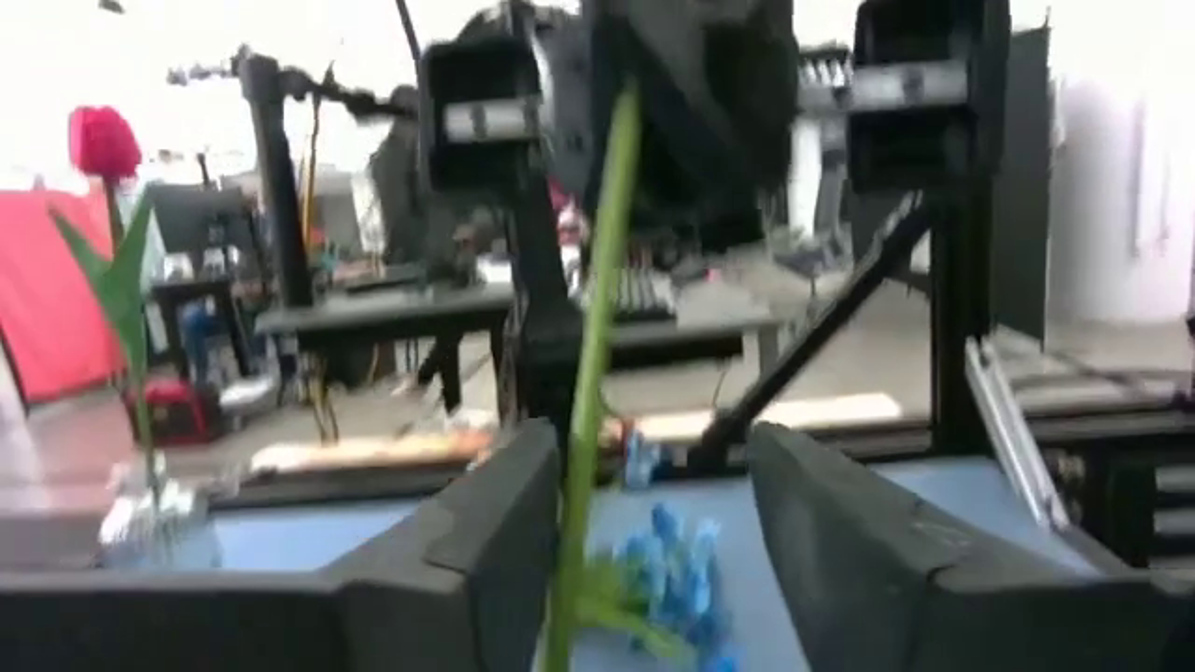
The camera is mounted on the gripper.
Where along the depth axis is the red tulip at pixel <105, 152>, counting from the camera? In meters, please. Maybe 0.336 m.
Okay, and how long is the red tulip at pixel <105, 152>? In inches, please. Estimated 1.6 in.
